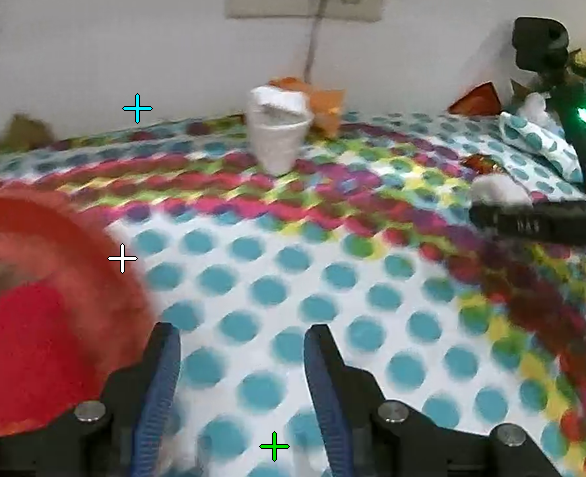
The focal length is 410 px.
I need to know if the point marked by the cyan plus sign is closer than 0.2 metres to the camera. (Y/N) N.
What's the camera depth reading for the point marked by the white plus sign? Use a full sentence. In this image, the depth of the point marked by the white plus sign is roughly 0.214 metres.
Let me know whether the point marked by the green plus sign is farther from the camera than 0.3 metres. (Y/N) N.
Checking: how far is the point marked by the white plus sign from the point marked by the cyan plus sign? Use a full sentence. The Euclidean distance from the point marked by the white plus sign to the point marked by the cyan plus sign measures 0.245 metres.
